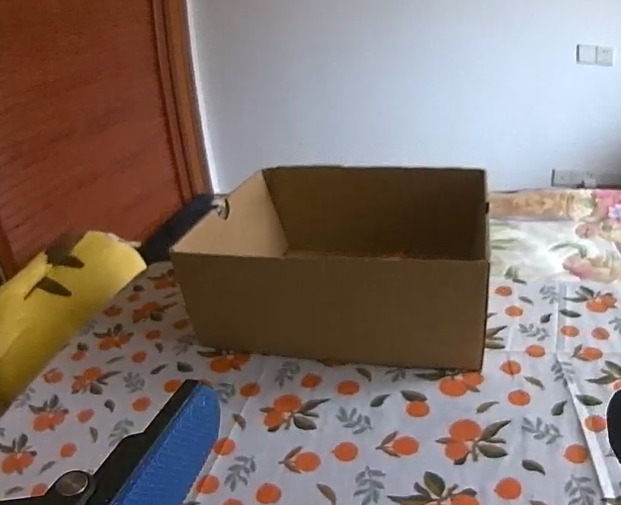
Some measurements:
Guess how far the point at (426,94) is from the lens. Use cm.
I'd estimate 200.2 cm.

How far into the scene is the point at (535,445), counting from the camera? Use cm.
About 32.3 cm.

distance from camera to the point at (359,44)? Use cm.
It's roughly 198.9 cm from the lens.

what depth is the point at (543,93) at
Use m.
About 1.812 m.

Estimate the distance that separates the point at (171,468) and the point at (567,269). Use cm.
Close to 109.5 cm.

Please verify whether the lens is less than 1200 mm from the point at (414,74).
No

